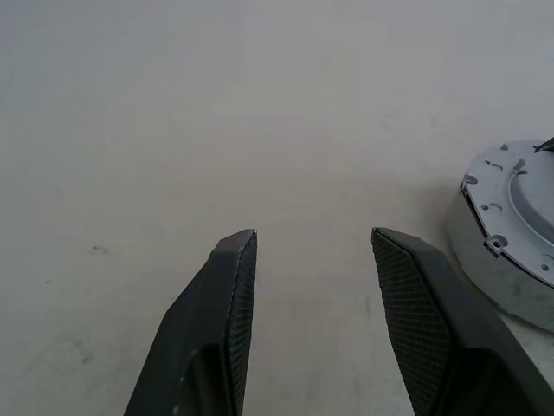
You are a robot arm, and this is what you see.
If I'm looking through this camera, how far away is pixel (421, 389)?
7 cm
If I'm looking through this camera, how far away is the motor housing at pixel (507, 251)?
14 cm
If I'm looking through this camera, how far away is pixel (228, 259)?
8 cm
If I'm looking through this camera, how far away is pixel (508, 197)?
16 cm
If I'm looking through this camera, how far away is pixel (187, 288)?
7 cm
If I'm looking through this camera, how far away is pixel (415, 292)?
7 cm
